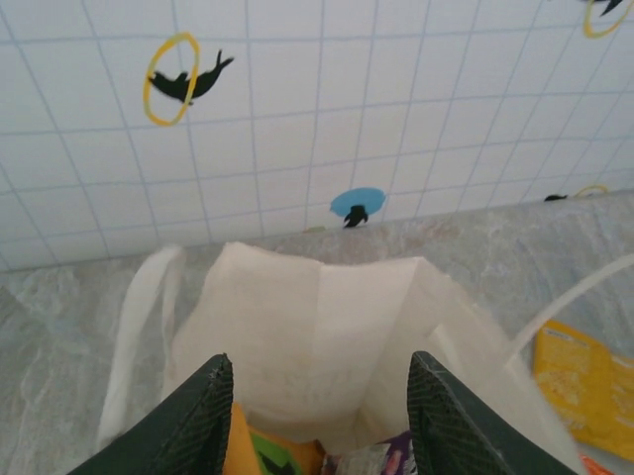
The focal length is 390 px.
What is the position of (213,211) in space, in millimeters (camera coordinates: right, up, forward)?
(-148, 41, 561)

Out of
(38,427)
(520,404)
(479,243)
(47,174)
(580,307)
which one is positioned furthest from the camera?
(479,243)

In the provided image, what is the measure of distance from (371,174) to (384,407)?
0.370 meters

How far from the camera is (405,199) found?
63.4 cm

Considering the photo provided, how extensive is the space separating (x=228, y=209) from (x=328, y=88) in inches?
8.67

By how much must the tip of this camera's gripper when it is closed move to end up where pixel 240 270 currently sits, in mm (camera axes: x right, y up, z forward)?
(-45, 15, 127)

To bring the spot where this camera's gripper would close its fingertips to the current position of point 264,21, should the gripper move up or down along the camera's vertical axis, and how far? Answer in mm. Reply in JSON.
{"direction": "up", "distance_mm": 261}

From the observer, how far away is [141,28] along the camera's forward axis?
1.251 ft

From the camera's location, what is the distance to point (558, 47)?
19.73 inches

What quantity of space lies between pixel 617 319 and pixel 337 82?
1.574ft

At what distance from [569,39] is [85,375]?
71.9 cm

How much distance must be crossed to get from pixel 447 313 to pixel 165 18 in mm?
380

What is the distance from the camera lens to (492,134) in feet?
1.899

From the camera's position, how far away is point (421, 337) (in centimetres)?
22.9

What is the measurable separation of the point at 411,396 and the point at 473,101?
53.2cm

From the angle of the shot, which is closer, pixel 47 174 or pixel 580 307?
pixel 47 174

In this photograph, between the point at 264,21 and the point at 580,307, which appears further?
the point at 580,307

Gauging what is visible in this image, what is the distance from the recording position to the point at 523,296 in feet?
1.747

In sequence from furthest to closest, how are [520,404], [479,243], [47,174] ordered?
[479,243]
[47,174]
[520,404]

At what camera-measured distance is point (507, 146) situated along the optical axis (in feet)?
1.978

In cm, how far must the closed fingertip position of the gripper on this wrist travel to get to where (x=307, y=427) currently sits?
27.4

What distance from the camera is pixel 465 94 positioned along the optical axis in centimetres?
52.1

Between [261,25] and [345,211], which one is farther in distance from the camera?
[345,211]

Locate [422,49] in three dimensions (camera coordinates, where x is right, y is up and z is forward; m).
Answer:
(0.128, 0.228, 0.463)

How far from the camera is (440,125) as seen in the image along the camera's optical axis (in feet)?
1.794

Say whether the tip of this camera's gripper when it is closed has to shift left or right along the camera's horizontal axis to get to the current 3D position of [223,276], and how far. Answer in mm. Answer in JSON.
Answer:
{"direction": "left", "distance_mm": 54}

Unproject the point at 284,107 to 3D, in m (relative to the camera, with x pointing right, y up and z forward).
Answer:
(-0.038, 0.162, 0.475)
